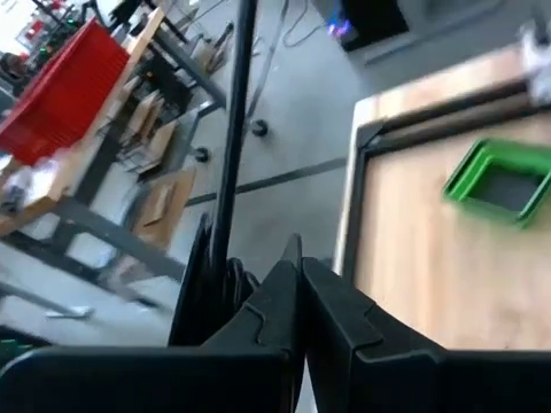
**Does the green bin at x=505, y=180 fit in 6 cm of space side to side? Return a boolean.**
False

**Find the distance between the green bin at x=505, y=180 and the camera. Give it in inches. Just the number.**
21.1

